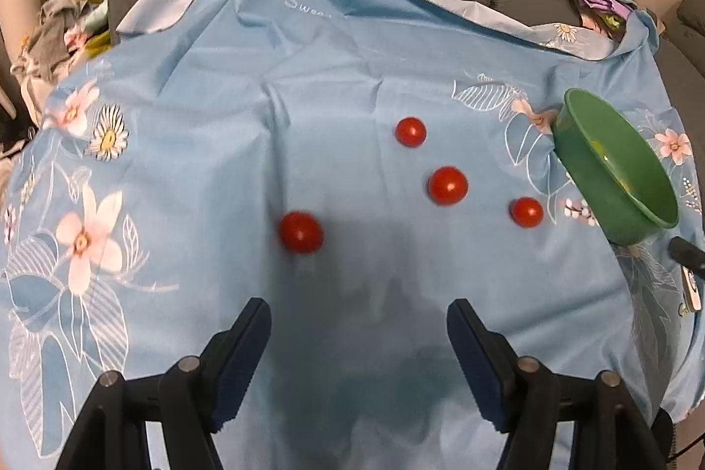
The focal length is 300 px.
1. Which of the red tomato at 300,231 and the smaller tomato at 525,211 is at the front, depth-wise?
red tomato
2. Teleop here, how wide is the red tomato at 300,231 so I can set the jaws? Use mm. Leave out the unit.
28
3. Let me know the depth of the blue flowered cloth at 256,97. Use mm. Leave out the unit.
227
